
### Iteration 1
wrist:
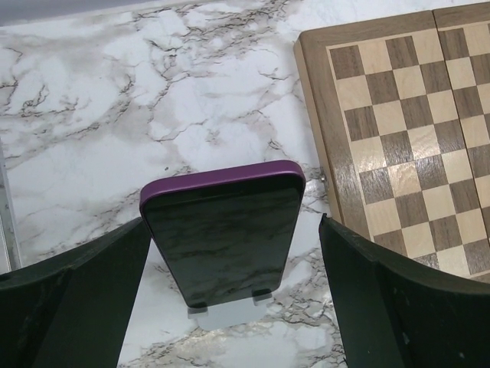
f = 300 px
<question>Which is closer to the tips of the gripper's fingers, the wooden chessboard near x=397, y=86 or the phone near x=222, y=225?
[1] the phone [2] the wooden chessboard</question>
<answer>1</answer>

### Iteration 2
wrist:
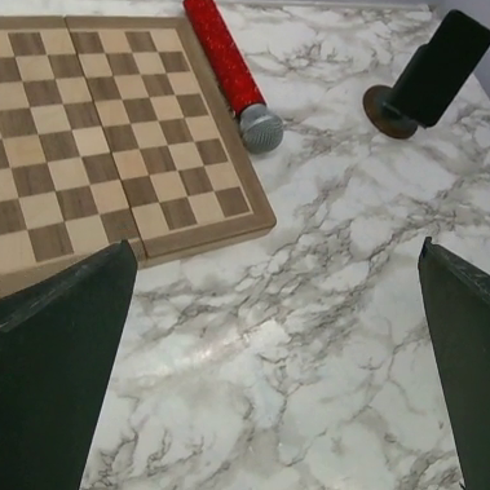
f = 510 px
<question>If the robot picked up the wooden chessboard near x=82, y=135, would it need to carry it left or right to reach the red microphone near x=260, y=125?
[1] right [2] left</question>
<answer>1</answer>
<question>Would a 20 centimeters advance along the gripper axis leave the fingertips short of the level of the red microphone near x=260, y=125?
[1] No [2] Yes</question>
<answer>2</answer>

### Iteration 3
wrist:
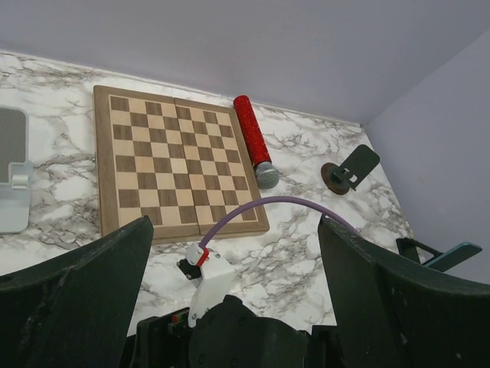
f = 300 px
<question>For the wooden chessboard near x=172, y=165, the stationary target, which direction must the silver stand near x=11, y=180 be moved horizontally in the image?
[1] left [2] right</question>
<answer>2</answer>
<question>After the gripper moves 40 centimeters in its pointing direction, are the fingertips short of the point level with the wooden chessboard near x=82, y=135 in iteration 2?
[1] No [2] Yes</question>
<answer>1</answer>
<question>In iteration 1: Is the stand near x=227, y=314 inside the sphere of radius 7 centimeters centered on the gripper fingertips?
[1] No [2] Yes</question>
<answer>1</answer>
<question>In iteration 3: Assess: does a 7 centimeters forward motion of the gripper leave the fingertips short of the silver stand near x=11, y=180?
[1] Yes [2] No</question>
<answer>1</answer>
